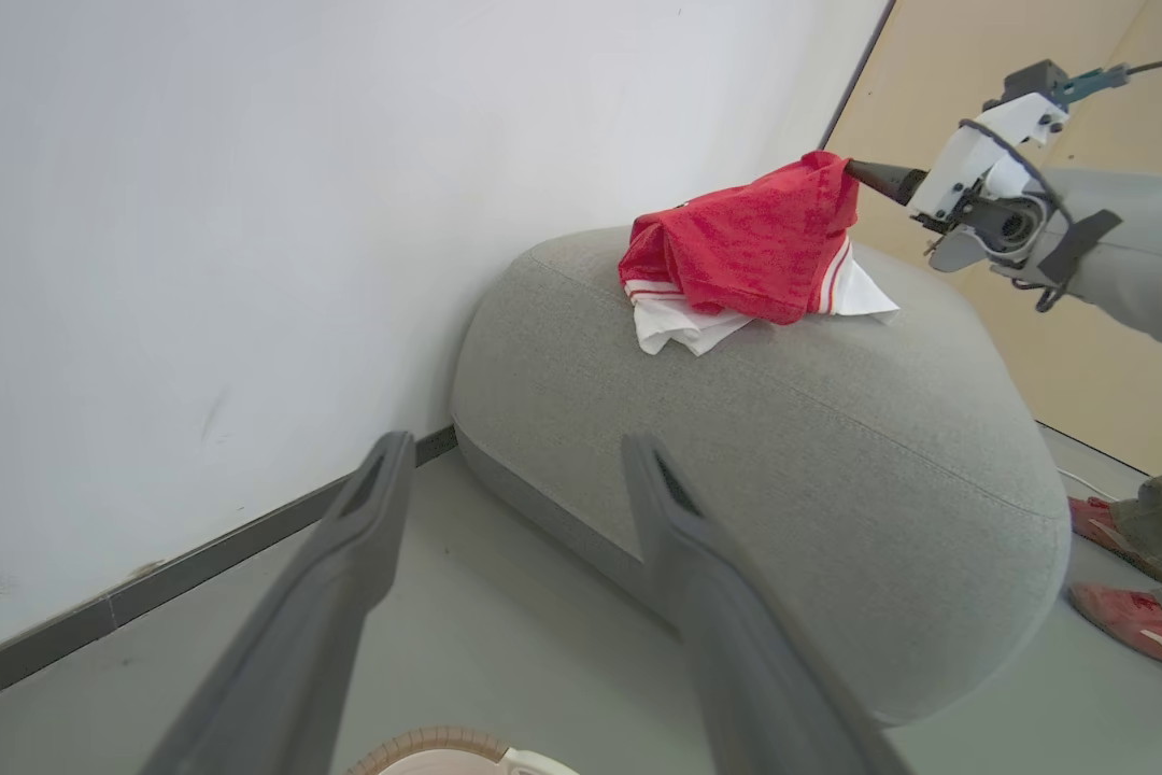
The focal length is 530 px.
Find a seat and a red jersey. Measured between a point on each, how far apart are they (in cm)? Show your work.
Seat: at (788, 432), depth ≈ 42.3 cm
Red jersey: at (744, 241), depth ≈ 42.9 cm
Offset across the image ≈ 15.8 cm
Depth offset = 42.9 - 42.3 = 0.6 cm
Distance = √(offset across the image² + depth offset²) = √(15.8² + 0.6²) = 15.8 cm
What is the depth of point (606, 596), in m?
0.62
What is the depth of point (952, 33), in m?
1.25
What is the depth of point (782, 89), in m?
1.10
